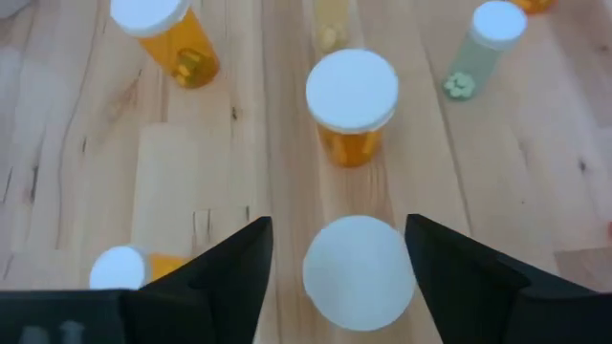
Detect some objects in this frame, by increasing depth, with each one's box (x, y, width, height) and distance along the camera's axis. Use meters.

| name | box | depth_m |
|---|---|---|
| clear yellow vial | [89, 246, 98, 44] | 0.142 |
| clear yellow vial | [306, 49, 93, 118] | 0.156 |
| green vial | [442, 1, 85, 99] | 0.161 |
| clear yellow vial | [110, 0, 110, 88] | 0.187 |
| clear yellow vial | [315, 0, 35, 54] | 0.209 |

